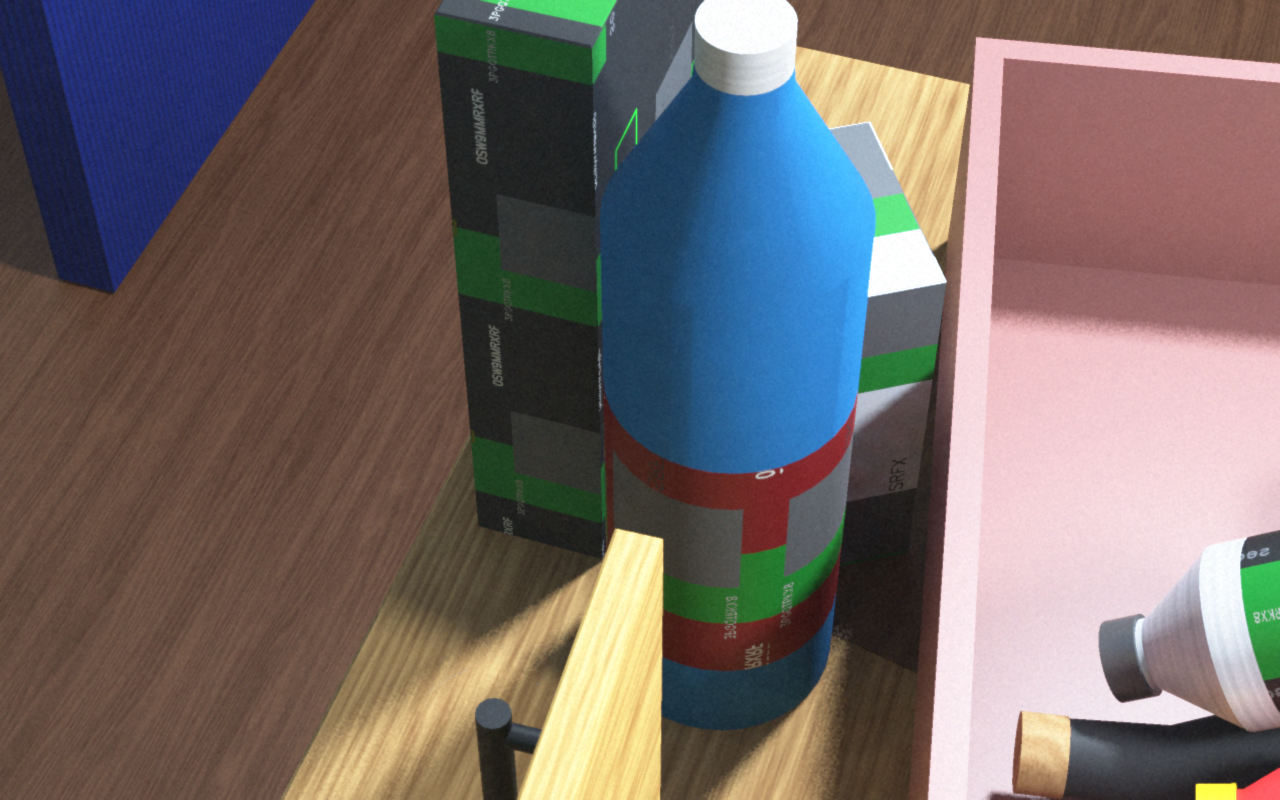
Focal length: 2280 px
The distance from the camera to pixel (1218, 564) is 78.5 cm.
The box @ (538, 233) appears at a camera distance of 79.9 cm.
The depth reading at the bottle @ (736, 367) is 71.9 cm.
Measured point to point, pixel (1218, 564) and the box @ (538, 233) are 26.1 cm apart.
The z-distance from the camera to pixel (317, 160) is 215.1 cm.
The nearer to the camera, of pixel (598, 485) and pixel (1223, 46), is pixel (598, 485).
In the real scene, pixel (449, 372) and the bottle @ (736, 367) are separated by 127.0 cm, point to point.
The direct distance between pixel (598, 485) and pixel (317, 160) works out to 131.5 cm.
